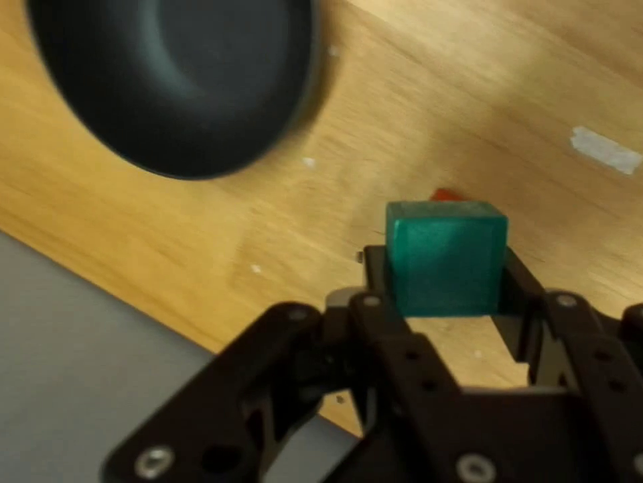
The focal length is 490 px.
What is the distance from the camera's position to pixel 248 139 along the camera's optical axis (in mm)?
308

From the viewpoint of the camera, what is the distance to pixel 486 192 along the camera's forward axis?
0.993 ft

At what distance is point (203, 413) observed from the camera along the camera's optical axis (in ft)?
0.288

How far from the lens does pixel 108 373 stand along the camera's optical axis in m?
0.378

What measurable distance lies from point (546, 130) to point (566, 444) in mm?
239

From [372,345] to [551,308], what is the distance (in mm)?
52

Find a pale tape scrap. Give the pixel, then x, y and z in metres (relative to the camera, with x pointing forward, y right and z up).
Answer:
[607,151], at (0.272, 0.164, 0.052)

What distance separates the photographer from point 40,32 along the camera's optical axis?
0.999 ft

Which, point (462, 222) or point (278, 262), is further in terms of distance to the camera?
point (278, 262)

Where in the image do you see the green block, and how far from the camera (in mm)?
[448,264], 147 mm

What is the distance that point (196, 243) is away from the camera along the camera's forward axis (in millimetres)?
385

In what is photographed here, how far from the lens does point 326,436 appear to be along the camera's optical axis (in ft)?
1.323

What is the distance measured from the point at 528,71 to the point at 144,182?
27.7 centimetres

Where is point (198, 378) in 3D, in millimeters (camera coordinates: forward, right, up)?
(97, -24, -27)

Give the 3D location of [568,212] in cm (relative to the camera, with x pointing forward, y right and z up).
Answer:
(29.1, 15.1, 1.8)

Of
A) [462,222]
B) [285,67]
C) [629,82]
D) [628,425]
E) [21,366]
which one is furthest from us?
[21,366]

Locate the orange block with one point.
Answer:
(446, 196)

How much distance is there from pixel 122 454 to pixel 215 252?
12.15 inches

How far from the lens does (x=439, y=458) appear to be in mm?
68
